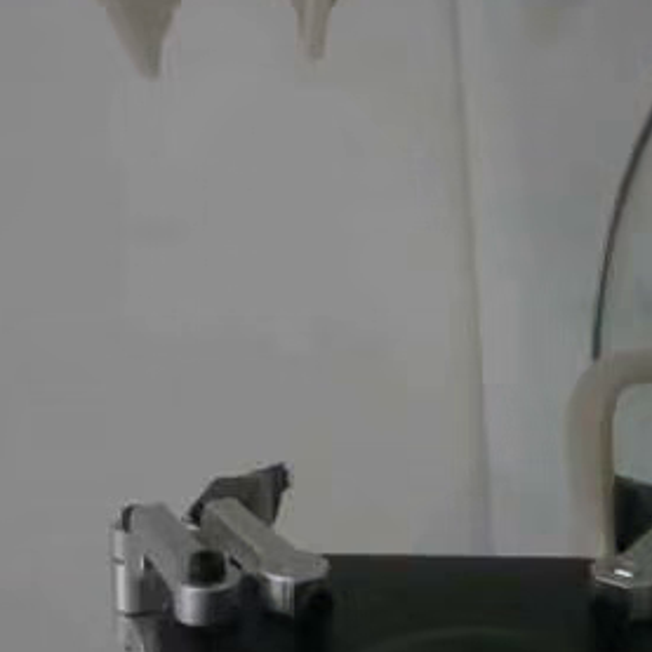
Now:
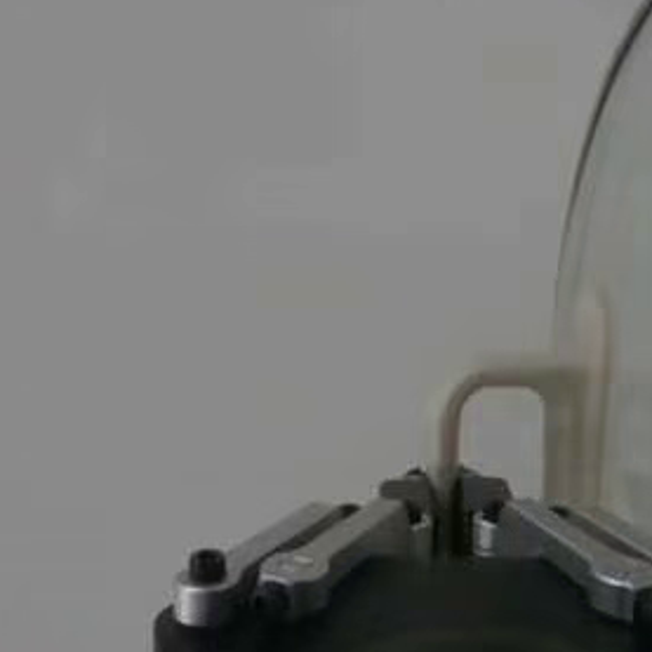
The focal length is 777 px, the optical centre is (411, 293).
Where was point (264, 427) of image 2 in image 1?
[12, 574]
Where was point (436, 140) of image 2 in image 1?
[210, 247]
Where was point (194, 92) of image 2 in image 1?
out of view
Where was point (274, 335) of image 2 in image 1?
[24, 466]
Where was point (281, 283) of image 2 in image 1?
[34, 406]
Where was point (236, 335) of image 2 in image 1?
out of view
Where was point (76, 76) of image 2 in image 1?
out of view
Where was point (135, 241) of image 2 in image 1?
out of view
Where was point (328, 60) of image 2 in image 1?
[90, 162]
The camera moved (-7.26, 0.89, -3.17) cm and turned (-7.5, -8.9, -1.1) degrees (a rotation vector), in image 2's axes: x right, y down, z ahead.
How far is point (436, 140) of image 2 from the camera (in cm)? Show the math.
Same point in image 1: (210, 247)
Lens distortion: small
Corrected for the turn = (210, 247) rotated by (7.5, 8.9, 1.1) degrees = (335, 143)
Disparity in x = 335 - 436 = -101 px
Pixels from centre = 335 - 411 = -76 px
Depth = (focal length * move right - pixels from centre * move ahead) / disparity = (777 * (-7.26) - (-76) * (-3.17)) / (-101) = (-5641.02 - 240.92) / (-101) = -5881.94 / (-101) = 58.2 cm
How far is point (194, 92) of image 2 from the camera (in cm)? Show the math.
Same point in image 1: out of view, so can't triangulate
Depth ~ 58.0 cm
